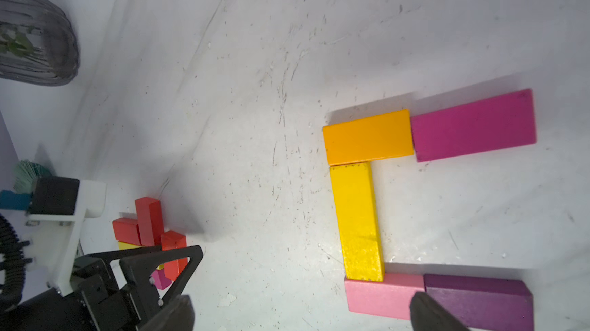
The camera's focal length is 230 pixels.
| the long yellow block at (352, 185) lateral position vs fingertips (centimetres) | 4 right |
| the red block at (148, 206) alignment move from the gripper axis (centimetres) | 19 left, 7 down |
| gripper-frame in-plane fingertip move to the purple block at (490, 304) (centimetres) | 13 right, 5 down |
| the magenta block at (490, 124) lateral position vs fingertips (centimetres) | 11 right |
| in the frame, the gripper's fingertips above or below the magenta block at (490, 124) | below |
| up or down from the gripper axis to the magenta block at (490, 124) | up |
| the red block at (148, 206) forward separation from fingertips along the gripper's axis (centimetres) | 18 |
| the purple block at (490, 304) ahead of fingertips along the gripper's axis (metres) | 0.04 |
